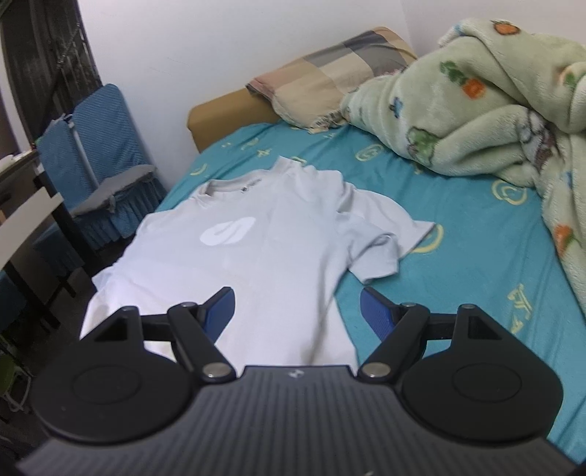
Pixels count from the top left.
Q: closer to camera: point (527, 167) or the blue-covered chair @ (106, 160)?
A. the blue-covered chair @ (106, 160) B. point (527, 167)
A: B. point (527, 167)
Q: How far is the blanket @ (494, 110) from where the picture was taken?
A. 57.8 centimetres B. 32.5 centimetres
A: B. 32.5 centimetres
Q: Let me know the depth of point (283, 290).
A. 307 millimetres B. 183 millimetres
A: A. 307 millimetres
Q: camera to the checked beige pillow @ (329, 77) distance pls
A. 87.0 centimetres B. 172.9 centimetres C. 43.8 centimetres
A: A. 87.0 centimetres
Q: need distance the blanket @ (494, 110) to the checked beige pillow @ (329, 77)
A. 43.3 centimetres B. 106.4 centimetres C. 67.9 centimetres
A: C. 67.9 centimetres
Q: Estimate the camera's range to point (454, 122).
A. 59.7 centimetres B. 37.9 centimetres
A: B. 37.9 centimetres
